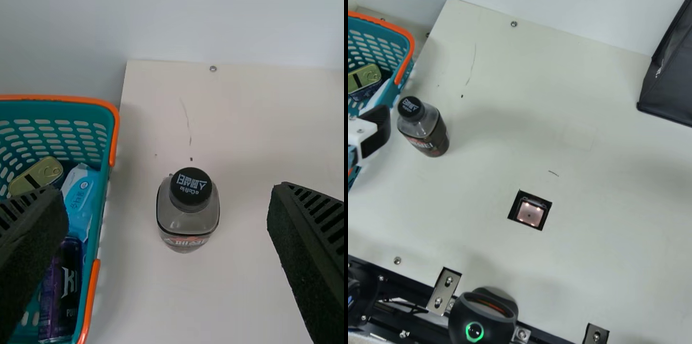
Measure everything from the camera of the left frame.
<question>What's the distance from my viewpoint to the blue packet at 81,197? Roughly is fine.</question>
<answer>52 centimeters from the camera.</answer>
<question>How far would I have to move to get from the blue packet at 81,197 to the purple can at 60,290 in a straight line? Roughly is fine.</question>
<answer>16 centimeters</answer>
<question>Judging by depth only, is the bottle at 187,209 nearer to the viewer than the purple can at 60,290?</question>
<answer>yep</answer>
<question>What's the camera depth reading for the surface at 66,43? Roughly is fine.</question>
<answer>53 centimeters from the camera.</answer>
<question>what depth is the surface at 223,329 at
Roughly is fine.</question>
<answer>Around 35 centimeters.</answer>
<question>Estimate depth: the surface at 66,120. Roughly is fine.</question>
<answer>Close to 49 centimeters.</answer>
<question>What's the camera depth reading for the surface at 3,252? Roughly is fine.</question>
<answer>Looks like 8 centimeters.</answer>
<question>Find the depth of the surface at 135,181. Roughly is fine.</question>
<answer>Estimated at 44 centimeters.</answer>
